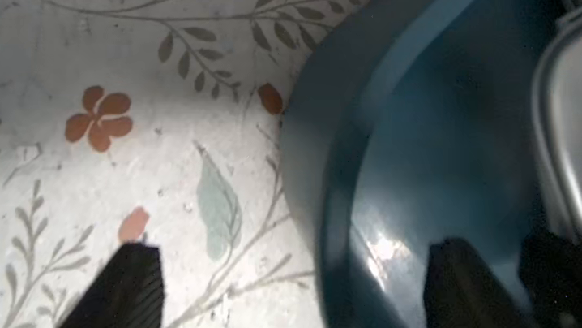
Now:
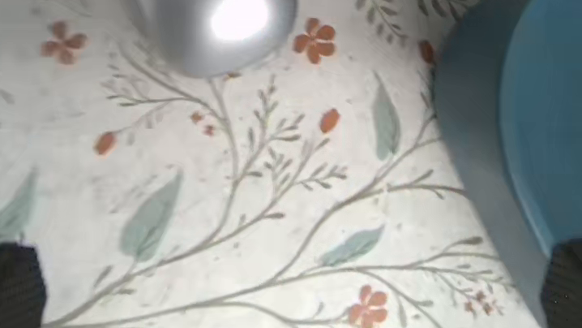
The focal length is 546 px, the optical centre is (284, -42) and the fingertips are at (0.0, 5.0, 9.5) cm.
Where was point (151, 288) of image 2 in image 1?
out of view
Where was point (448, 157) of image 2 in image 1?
[303, 239]
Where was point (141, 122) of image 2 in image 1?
out of view
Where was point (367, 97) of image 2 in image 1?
[188, 180]
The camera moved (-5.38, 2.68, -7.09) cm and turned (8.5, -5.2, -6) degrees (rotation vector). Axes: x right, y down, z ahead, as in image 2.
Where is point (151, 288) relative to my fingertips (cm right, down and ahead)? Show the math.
In image 1: out of view, so can't triangulate
Estimated depth ≈ 18.9 cm
Right of the camera ≈ -4.6 cm
Down from the camera ≈ 10.7 cm
From the fingertips = (right, down, depth) - fingertips = (-4.6, 10.7, 18.9) - (0.0, 5.0, 9.5) = (-4.6, 5.7, 9.4) cm
Is that point where the fingertips would close? no
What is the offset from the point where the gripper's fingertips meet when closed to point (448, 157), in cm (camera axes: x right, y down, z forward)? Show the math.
In image 1: (303, 239)
Lens distortion: small
Corrected for the turn = (303, 239) rotated by (-8.5, 5.2, 6) degrees = (320, 356)
Disparity in y = 356 - 157 = 199 px
Pixels from centre = 356 - (-42) = 398 px
Depth = (focal length · move down - pixels from centre · move ahead) / disparity = (546 · 2.68 - 398 · (-7.09)) / 199 = (1463.28 - (-2821.82)) / 199 = 4285.1 / 199 = 21.5 cm
Right of the camera ≈ 6.5 cm
Down from the camera ≈ 7.3 cm
From the fingertips = (right, down, depth) - fingertips = (6.5, 7.3, 21.5) - (0.0, 5.0, 9.5) = (6.5, 2.3, 12.0) cm
Is that point where the fingertips would close? no
